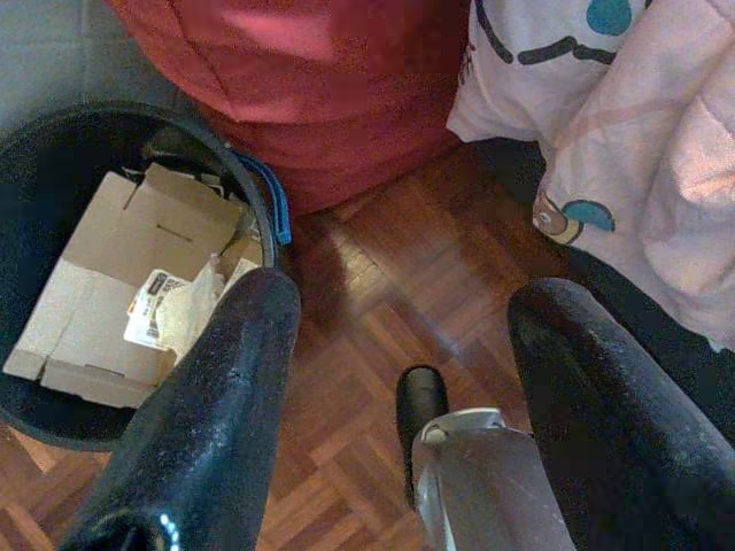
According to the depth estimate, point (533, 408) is 4 in from the camera.
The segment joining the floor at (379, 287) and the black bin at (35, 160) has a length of 16 in.
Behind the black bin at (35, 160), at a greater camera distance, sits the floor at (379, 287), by 9 in.
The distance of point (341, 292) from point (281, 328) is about 23 in.
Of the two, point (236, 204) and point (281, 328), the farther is point (236, 204).
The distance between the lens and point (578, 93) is 13 in.
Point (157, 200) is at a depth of 18 in.
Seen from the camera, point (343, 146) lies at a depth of 19 in.
